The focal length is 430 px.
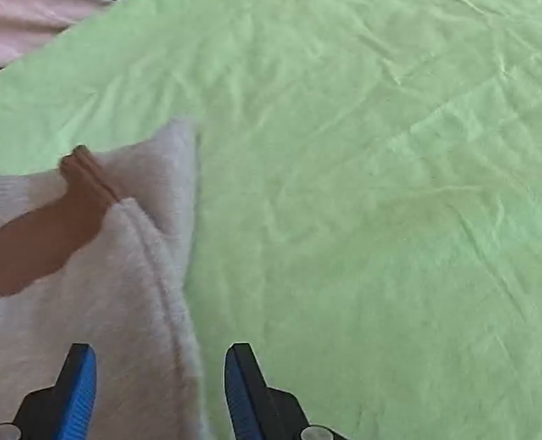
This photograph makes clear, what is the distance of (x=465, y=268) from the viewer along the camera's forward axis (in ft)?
0.51

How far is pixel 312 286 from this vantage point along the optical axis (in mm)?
177

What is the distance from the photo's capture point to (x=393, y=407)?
0.13 metres

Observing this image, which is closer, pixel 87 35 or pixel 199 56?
pixel 199 56

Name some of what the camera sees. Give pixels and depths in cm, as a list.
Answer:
- green sheet (441,203): 18.0 cm

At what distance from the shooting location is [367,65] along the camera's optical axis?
25.4 centimetres

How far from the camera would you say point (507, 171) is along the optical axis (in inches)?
6.92

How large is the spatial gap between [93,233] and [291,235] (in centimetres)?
10.8

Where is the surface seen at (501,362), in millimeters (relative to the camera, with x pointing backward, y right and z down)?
(-129, 83, 46)

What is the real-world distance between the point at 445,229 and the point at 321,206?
6.0cm

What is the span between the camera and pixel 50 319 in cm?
18.9

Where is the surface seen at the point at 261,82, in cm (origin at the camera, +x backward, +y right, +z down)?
(-28.0, -0.4, -9.1)

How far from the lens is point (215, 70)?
0.31 metres

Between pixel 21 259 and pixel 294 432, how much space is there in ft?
0.74

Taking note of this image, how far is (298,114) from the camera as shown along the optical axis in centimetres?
24.9

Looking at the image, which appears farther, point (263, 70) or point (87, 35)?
point (87, 35)

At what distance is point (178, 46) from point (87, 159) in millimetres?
141

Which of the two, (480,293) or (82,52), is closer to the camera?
(480,293)
